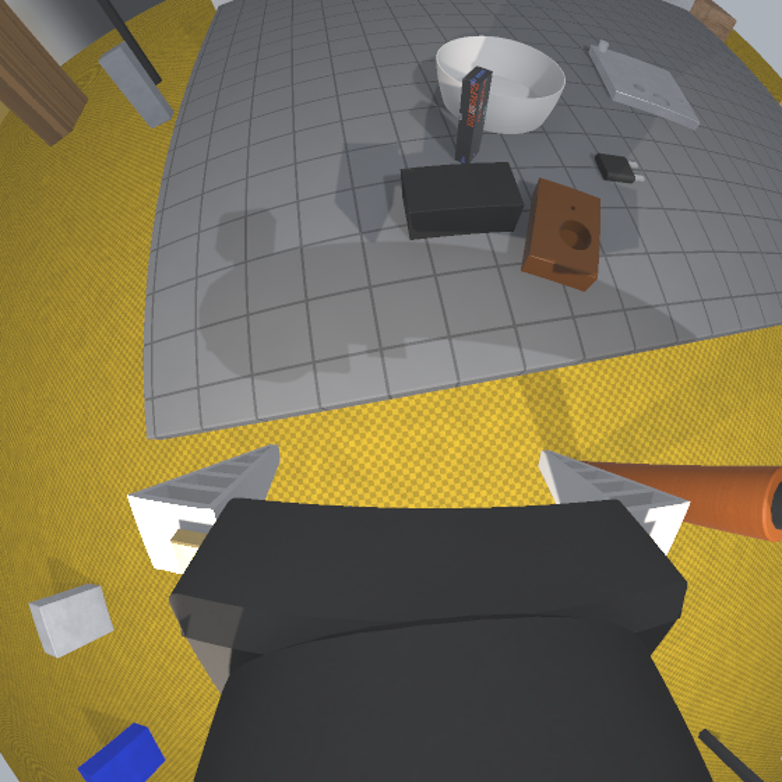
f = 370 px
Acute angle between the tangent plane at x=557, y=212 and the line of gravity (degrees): 90
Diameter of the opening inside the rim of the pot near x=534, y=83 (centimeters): 14.9
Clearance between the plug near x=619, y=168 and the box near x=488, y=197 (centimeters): 13.5
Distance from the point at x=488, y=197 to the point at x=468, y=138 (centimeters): 8.3
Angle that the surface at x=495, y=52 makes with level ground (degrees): 83
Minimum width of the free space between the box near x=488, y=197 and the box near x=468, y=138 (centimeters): 3.7
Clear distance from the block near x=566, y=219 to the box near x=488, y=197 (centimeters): 1.3
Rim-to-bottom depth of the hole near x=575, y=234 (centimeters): 1.7
